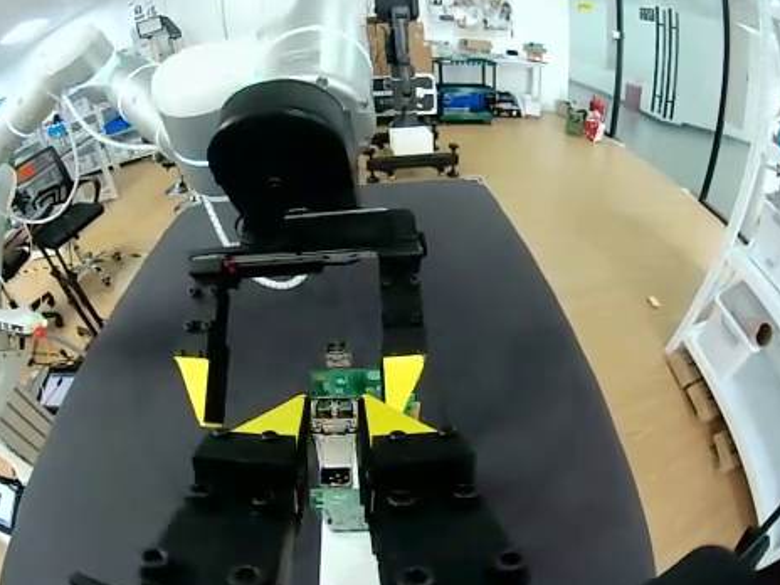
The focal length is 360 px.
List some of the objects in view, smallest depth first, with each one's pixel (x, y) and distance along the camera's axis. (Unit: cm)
1. cardboard box: [469, 46]; 339.7 cm
2. white plastic bin: [532, 105]; 358.6 cm

